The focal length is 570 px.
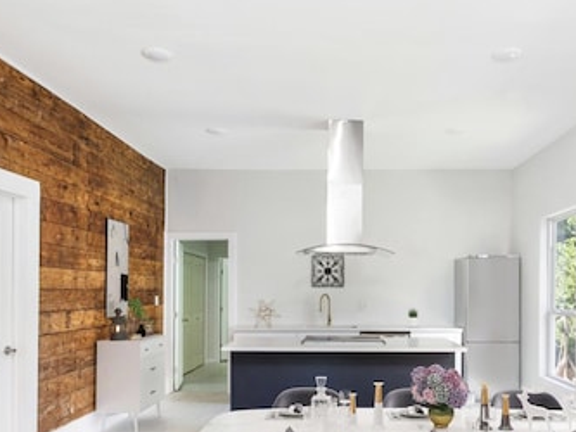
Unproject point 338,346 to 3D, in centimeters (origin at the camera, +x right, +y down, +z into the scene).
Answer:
(41, 106, 449)

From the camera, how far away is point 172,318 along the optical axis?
690 centimetres

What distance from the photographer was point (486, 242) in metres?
6.80

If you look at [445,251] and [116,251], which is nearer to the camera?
[116,251]

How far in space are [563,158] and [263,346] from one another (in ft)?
10.8

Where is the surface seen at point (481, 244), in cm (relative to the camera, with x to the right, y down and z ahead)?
(238, 35, 681)

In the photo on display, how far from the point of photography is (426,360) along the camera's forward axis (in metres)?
4.38

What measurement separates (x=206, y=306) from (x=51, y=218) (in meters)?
5.89

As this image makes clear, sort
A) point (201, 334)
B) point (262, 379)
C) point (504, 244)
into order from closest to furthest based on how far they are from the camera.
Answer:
point (262, 379), point (504, 244), point (201, 334)

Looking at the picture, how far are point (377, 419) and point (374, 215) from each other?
4.67 m

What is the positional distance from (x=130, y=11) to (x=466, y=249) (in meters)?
4.97

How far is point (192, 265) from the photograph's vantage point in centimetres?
918

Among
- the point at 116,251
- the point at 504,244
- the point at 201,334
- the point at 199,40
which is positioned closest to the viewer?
the point at 199,40

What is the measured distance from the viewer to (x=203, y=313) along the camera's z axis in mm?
9801

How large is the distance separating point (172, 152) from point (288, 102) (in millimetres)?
2216

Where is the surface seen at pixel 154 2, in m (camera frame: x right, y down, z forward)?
(-0.65, -1.05, 3.01)

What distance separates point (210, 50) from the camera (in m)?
3.57

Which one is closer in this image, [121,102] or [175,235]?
[121,102]

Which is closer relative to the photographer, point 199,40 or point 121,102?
point 199,40

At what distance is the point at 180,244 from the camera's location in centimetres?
761

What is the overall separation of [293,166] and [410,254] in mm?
1780

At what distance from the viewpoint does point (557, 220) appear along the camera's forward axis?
5.63 m

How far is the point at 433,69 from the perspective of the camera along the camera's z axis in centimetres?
373
